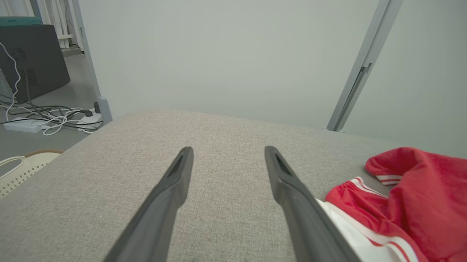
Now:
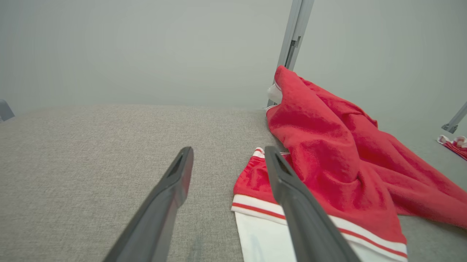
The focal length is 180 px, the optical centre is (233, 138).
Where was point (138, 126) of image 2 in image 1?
[229, 136]
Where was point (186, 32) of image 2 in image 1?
[260, 56]
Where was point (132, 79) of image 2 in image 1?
[207, 93]
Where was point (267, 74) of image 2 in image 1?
[331, 96]
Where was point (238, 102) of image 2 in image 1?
[298, 122]
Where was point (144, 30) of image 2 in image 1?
[225, 54]
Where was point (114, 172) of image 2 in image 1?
[222, 171]
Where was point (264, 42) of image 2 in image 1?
[333, 67]
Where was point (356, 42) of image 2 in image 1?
[433, 71]
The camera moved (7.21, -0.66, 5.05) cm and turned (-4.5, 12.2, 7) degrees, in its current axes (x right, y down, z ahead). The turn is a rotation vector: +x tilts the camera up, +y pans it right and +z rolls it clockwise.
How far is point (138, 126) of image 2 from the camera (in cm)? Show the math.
In image 1: (229, 136)
Lens distortion: small
With the camera's turn undone = (229, 136) rotated by (4.5, -12.2, -7) degrees = (189, 124)
Parallax in x = 189 - 138 = 51 px
Pixels from centre = 189 - 233 = -44 px
Depth = (focal length × move right - pixels from centre × move ahead) / parallax = (180 × 7.21 - (-44) × 5.05) / 51 = (1297.8 - (-222.2)) / 51 = 1520 / 51 = 29.8 cm
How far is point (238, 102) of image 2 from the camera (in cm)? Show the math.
In image 1: (298, 122)
Lens distortion: small
With the camera's turn undone = (298, 122) rotated by (4.5, -12.2, -7) degrees = (255, 104)
Parallax in x = 255 - 238 = 17 px
Pixels from centre = 255 - 233 = 22 px
Depth = (focal length × move right - pixels from centre × move ahead) / parallax = (180 × 7.21 - 22 × 5.05) / 17 = (1297.8 - 111.1) / 17 = 1186.7 / 17 = 69.8 cm
